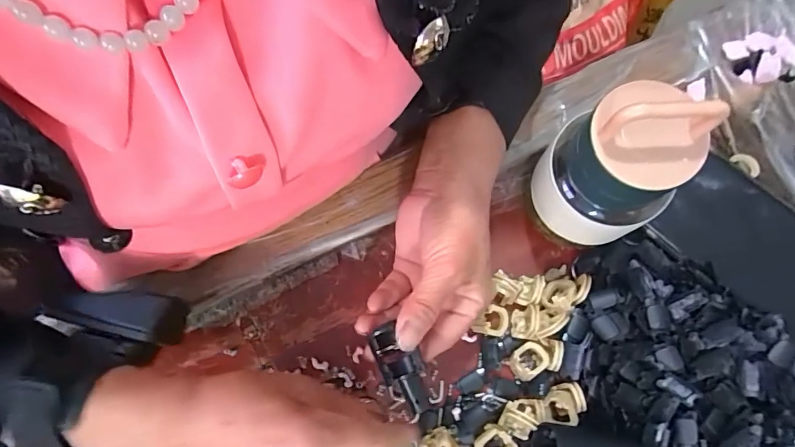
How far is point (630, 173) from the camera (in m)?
0.227
